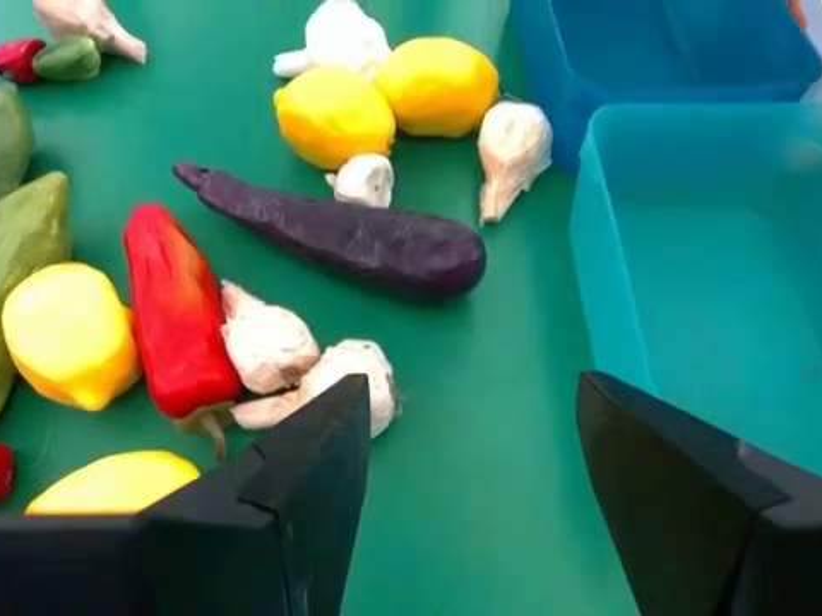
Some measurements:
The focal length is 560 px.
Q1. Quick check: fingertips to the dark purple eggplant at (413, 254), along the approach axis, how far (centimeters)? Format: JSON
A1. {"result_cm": 15.0}

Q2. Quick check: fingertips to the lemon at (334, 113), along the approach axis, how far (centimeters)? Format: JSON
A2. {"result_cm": 20.7}

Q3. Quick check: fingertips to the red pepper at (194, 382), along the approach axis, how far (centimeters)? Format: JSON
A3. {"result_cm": 10.5}

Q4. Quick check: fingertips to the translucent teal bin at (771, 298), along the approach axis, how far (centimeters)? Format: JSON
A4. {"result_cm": 16.7}

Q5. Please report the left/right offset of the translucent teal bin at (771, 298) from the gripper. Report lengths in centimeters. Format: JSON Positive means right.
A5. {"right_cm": 16.9}

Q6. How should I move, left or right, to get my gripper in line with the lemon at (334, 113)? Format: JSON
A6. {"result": "left"}

